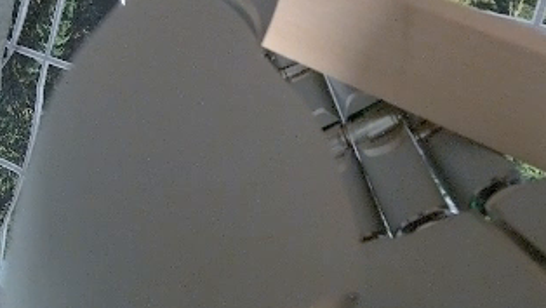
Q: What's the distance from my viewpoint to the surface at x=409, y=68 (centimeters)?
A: 11.7 cm
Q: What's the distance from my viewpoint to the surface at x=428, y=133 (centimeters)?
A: 12.4 cm
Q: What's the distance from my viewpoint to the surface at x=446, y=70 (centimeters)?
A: 11.2 cm
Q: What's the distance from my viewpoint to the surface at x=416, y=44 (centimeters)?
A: 11.2 cm
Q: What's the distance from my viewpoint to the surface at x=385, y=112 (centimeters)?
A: 12.7 cm
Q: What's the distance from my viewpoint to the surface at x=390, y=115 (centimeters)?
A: 12.6 cm
